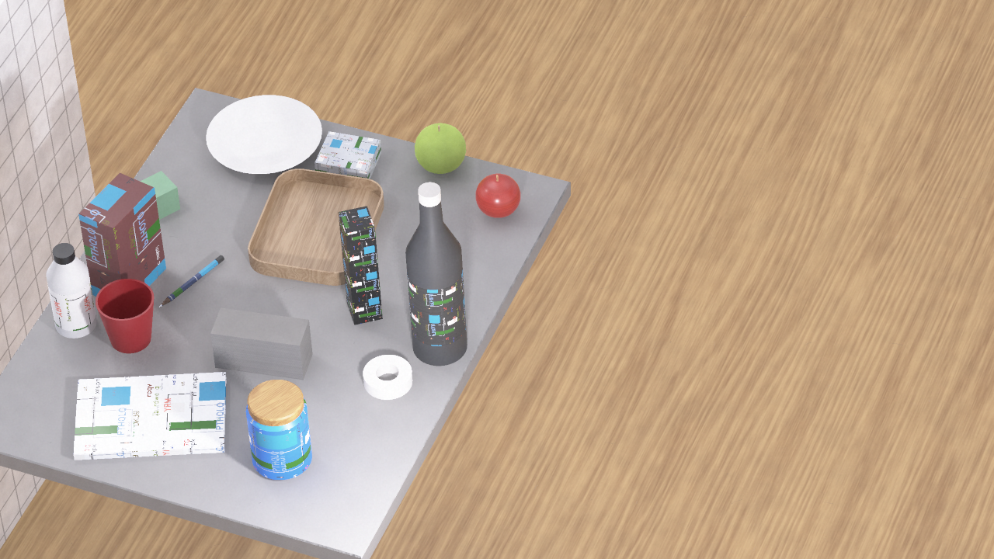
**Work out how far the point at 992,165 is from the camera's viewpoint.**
About 6.09 m

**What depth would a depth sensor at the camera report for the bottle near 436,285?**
About 4.74 m

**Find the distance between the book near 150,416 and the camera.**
About 4.79 m

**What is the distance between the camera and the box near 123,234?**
About 4.86 m

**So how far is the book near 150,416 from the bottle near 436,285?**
About 0.43 m

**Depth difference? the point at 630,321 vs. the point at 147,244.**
About 0.92 m

